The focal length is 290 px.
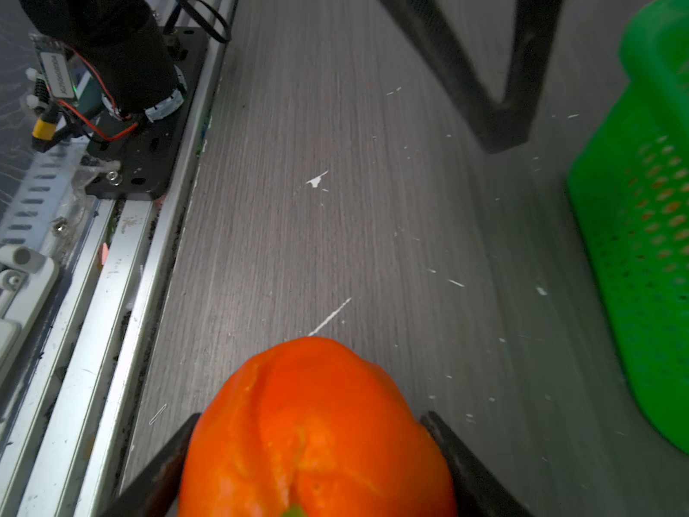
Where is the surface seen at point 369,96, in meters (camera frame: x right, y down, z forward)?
(0.022, -0.143, 0.279)

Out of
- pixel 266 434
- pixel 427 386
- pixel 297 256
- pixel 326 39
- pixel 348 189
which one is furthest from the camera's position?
pixel 326 39

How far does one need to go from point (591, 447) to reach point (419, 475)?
0.555ft

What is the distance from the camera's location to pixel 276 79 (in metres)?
0.283

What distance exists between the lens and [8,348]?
0.149m

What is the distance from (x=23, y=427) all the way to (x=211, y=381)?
108 millimetres

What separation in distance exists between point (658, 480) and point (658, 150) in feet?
0.526

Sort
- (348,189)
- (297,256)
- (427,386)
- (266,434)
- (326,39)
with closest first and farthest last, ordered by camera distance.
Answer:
(266,434), (427,386), (297,256), (348,189), (326,39)

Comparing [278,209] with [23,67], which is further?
[23,67]

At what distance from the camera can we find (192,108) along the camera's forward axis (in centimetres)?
25.7

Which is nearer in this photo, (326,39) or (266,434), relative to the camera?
(266,434)

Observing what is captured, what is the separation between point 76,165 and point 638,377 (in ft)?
1.323

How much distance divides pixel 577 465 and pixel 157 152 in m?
0.337

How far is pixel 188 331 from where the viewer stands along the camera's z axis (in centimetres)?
18.0

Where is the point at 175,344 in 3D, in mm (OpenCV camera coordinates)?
(-110, 52, 176)

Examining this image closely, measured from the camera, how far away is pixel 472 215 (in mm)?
230

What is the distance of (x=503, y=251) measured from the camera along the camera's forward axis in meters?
0.219

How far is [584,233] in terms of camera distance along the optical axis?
0.221 meters

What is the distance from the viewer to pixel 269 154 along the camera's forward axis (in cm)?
24.4

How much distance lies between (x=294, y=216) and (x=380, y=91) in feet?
0.501

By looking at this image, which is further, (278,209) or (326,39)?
(326,39)

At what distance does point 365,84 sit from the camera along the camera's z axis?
0.286 m

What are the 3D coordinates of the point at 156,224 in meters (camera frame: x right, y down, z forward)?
(-0.150, -0.025, 0.216)
